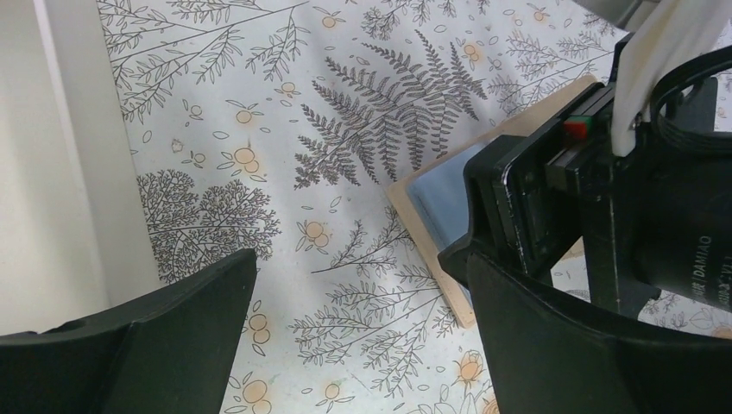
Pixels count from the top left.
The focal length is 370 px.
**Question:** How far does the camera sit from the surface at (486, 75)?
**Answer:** Roughly 27.5 centimeters.

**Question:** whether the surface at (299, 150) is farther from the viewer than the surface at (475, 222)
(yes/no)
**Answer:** Yes.

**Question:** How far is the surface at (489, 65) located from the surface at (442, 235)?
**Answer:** I'd say 13.7 centimeters.

